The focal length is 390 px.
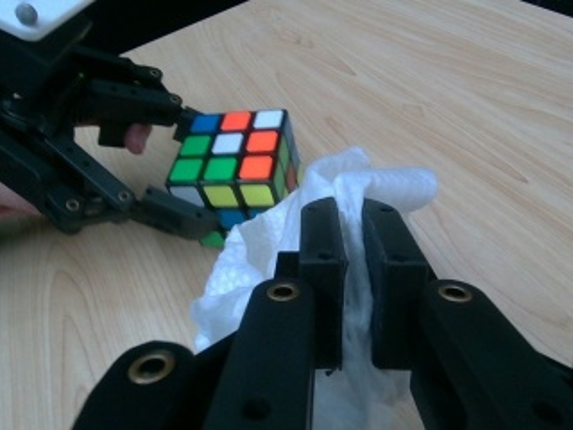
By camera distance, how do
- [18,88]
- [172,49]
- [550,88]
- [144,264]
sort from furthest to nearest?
[172,49] > [550,88] > [144,264] > [18,88]

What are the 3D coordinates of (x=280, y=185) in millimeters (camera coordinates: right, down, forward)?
(-3, -15, 198)

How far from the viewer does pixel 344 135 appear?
29.9 cm

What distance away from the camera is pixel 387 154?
276 millimetres

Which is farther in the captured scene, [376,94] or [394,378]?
[376,94]

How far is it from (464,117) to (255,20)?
0.285 metres

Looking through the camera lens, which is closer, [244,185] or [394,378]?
[394,378]

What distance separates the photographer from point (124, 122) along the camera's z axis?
9.34 inches

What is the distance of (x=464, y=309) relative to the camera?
6.4 centimetres

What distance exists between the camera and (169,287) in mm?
242

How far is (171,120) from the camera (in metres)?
0.242

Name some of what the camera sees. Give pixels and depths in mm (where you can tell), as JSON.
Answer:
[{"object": "cube", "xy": [233, 165], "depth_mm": 193}, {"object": "wipe", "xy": [274, 244]}]

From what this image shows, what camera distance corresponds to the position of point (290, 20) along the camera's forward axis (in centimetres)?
43.8

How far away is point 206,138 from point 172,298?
0.097 meters

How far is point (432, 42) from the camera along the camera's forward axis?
0.358 metres

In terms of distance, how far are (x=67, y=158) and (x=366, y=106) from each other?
0.221 metres

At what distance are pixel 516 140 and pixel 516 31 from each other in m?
0.152

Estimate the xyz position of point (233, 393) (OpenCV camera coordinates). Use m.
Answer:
(-0.007, 0.023, 0.050)
